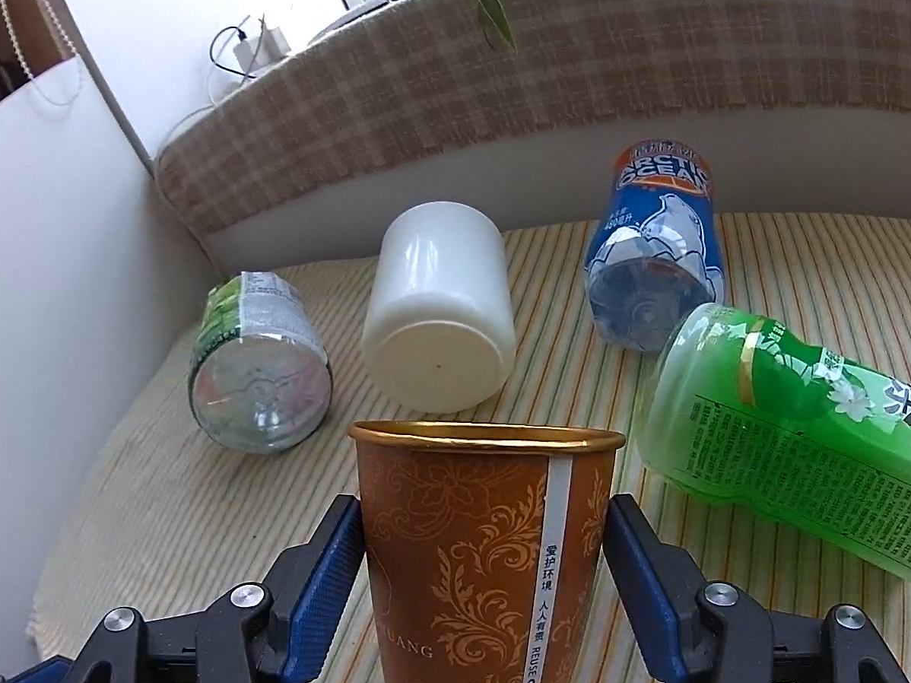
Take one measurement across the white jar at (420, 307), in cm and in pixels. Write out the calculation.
Actual size ≈ 6.0 cm
Opposite edges: (369, 307), (510, 307)
Size in the image = 510 − 369 = 141 px
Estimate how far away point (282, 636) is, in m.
0.066
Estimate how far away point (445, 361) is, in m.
0.194
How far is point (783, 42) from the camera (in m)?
0.191
